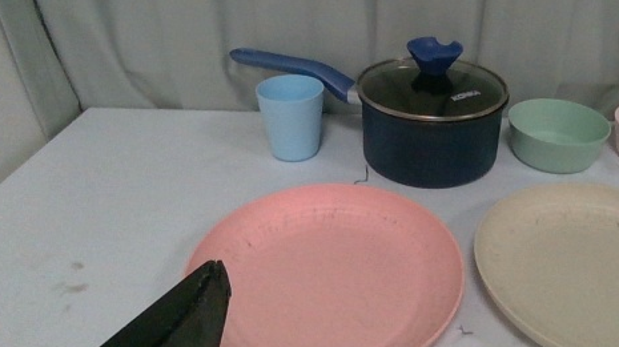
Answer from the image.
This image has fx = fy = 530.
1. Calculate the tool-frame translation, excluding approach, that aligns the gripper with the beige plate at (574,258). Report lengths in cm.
It's 16.2 cm right and 25.3 cm down in the gripper's frame.
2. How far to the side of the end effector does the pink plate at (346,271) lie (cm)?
About 4.2 cm left, I think.
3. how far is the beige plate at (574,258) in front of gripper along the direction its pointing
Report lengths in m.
Looks like 0.290 m.
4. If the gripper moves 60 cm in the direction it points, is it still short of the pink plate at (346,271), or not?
No
